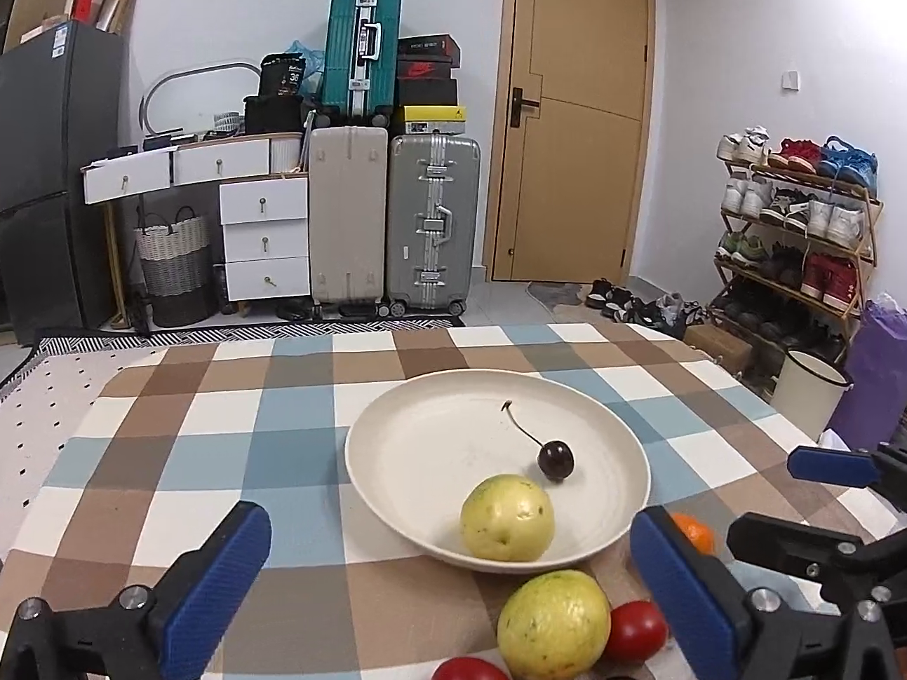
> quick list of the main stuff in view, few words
Table, plate, fruit, suitcases, shoes, door, fridge
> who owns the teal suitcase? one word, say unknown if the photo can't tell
Unknown
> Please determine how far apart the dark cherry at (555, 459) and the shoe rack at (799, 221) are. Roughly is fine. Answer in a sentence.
The 3D distance between the dark cherry at (555, 459) and the shoe rack at (799, 221) comes to 145 centimetres.
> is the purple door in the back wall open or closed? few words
Door is tan, and it's closed
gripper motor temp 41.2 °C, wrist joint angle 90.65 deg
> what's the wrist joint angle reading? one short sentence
The wrist joint angle reads 90.65 deg.
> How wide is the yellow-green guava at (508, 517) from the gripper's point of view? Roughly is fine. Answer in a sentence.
From the image, the width of the yellow-green guava at (508, 517) is estimated at 5 centimetres.
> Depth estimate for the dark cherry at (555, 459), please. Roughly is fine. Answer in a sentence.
The camera is separated from the dark cherry at (555, 459) by 26 centimetres.
